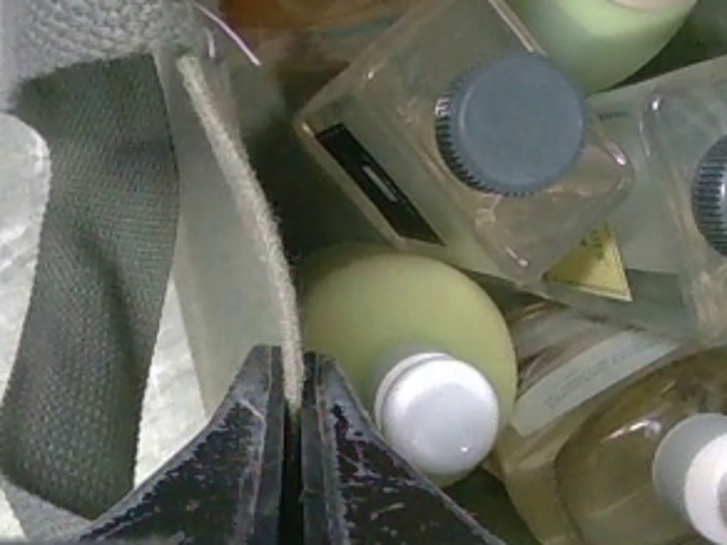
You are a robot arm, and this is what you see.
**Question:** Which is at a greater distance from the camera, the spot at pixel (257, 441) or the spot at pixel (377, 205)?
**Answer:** the spot at pixel (377, 205)

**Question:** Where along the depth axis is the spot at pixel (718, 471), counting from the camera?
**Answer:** 0.242 meters

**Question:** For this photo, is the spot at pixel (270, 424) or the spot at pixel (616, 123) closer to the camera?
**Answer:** the spot at pixel (270, 424)

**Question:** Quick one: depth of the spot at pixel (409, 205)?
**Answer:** 0.277 meters

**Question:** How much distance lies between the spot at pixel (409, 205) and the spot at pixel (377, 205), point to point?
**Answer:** 0.023 meters

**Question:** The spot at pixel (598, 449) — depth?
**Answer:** 0.280 meters

